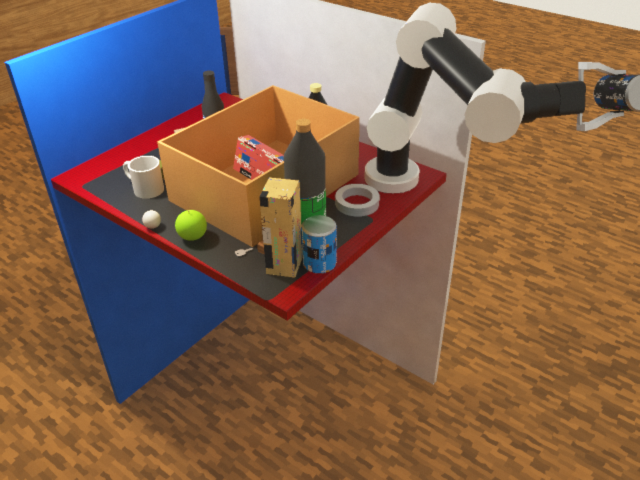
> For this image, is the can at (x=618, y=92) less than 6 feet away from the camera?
yes
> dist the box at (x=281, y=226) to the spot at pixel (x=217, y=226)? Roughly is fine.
1 foot
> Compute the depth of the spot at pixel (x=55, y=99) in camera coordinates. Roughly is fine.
5 feet
